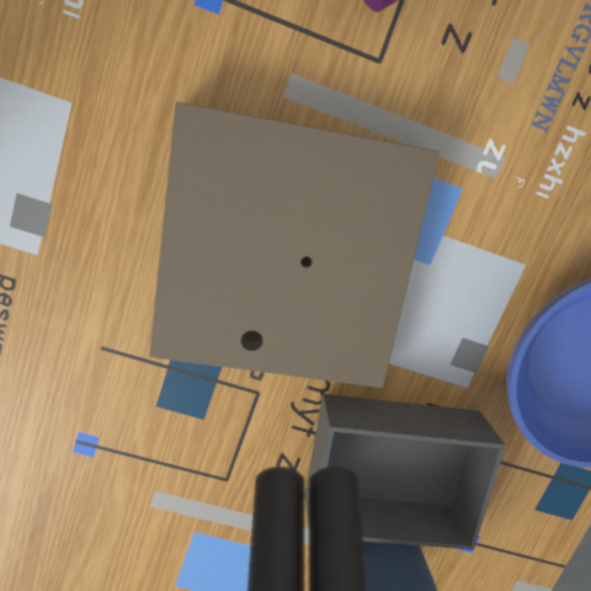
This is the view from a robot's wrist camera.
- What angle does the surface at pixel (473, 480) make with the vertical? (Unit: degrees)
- 0 deg
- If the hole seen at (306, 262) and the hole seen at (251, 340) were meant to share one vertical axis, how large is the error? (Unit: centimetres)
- 6.5 centimetres
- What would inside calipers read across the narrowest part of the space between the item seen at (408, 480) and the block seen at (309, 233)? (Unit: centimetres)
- 2.5 centimetres
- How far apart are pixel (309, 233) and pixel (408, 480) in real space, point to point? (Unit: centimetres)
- 22.7 centimetres
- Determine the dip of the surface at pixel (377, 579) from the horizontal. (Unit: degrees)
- 90 deg
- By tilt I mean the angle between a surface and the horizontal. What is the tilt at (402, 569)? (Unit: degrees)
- 89 deg
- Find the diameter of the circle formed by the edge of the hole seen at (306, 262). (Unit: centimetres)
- 0.8 centimetres
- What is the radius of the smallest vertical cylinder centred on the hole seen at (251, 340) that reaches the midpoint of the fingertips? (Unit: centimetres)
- 6.3 centimetres
